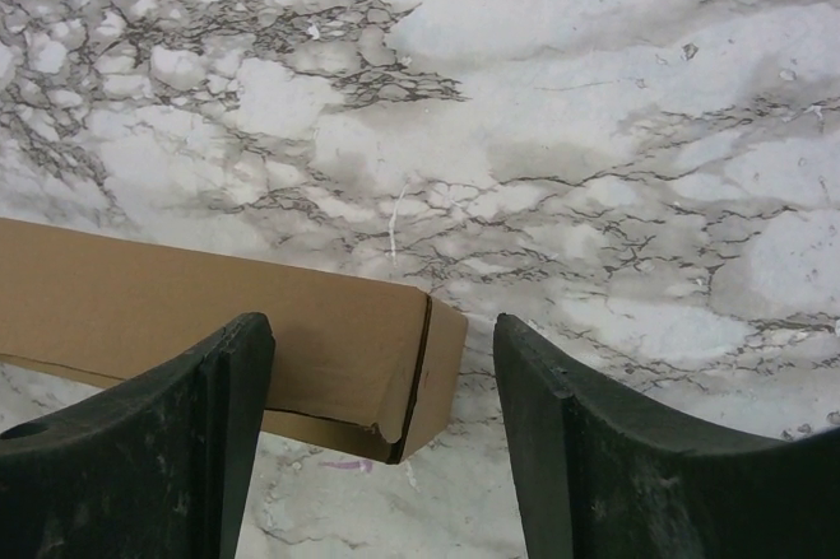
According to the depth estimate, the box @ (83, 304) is 0.182 meters from the camera.
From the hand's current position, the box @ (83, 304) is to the left.
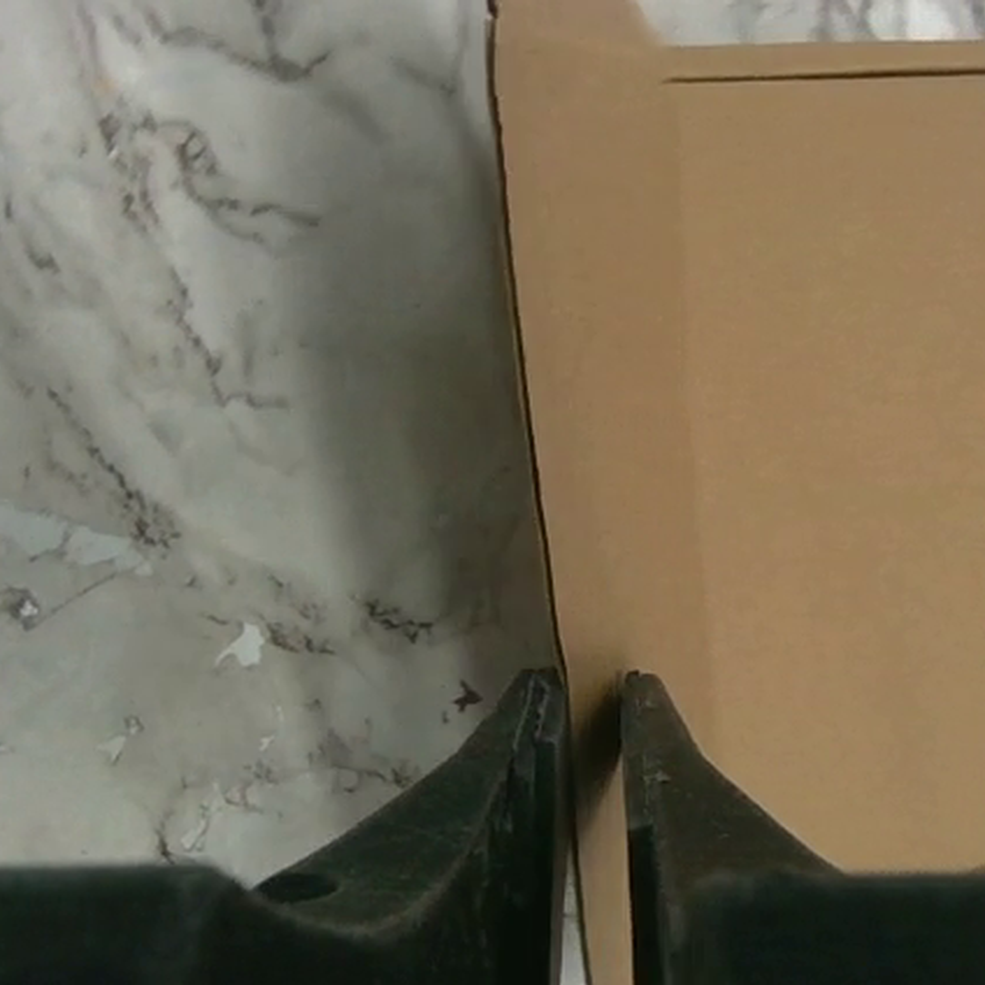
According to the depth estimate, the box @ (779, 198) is 0.176 meters from the camera.
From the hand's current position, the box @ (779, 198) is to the right.
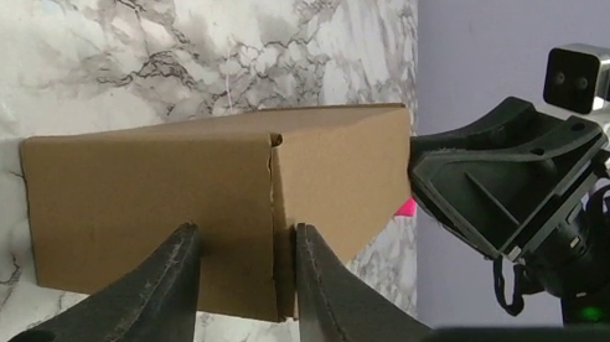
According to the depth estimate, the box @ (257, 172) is 0.140 meters from the camera.
